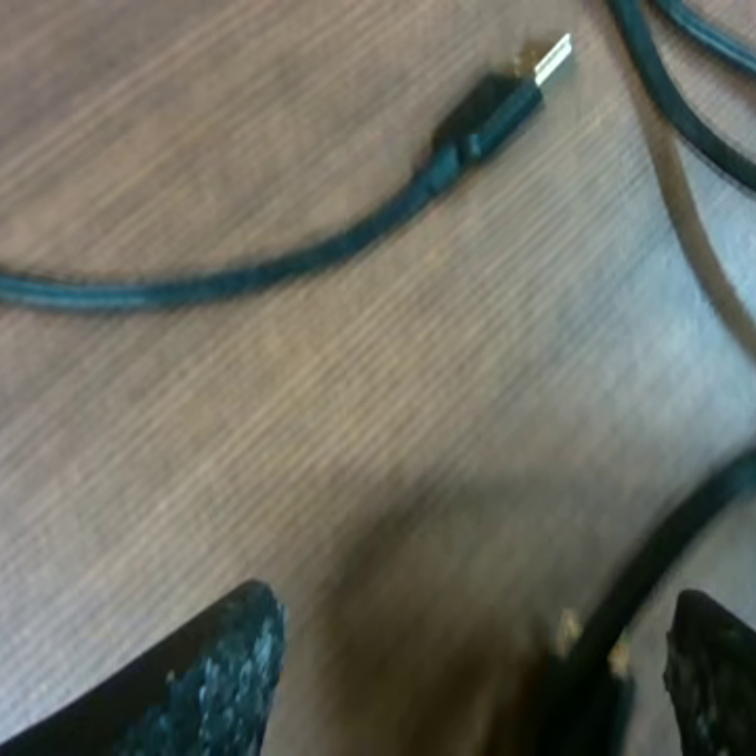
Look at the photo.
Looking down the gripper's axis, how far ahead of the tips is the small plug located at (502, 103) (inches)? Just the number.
2.8
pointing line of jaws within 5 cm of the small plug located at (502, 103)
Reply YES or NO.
NO
